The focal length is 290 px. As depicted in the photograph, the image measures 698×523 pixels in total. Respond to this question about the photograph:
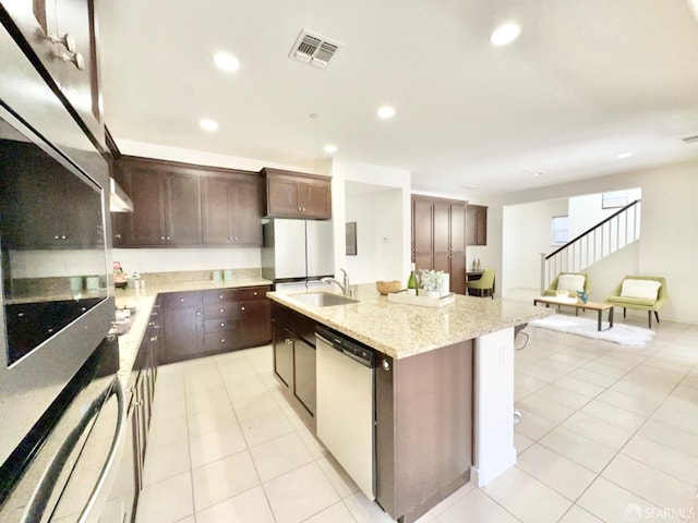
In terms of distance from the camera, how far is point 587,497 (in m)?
1.55

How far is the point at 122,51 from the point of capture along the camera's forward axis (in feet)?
6.47

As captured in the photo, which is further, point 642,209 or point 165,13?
point 642,209

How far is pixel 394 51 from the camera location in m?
2.03

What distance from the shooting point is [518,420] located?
2254mm

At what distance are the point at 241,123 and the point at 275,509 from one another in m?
3.30

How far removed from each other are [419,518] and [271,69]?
3.02 metres

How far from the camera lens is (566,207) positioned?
8156mm

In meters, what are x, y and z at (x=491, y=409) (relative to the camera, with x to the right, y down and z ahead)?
(0.83, 0.87, 1.69)

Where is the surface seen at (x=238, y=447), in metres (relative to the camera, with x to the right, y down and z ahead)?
(-0.77, 1.30, 2.01)

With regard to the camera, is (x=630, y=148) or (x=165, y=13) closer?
(x=165, y=13)

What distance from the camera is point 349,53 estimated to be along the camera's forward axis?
204 centimetres

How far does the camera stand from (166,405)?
255 centimetres

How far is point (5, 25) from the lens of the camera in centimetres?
49

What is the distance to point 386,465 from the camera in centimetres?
139

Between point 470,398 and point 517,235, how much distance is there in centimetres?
858

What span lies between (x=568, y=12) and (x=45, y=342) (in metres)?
2.73

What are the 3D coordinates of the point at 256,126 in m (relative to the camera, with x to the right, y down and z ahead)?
(-1.02, -1.49, 3.20)

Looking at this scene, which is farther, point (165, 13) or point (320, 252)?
point (320, 252)

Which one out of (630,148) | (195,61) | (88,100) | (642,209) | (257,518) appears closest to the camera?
(88,100)

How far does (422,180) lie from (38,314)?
6.06m

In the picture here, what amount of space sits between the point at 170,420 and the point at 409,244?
4.20 m

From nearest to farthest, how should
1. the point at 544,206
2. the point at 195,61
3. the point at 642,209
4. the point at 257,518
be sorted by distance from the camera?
the point at 257,518 < the point at 195,61 < the point at 642,209 < the point at 544,206
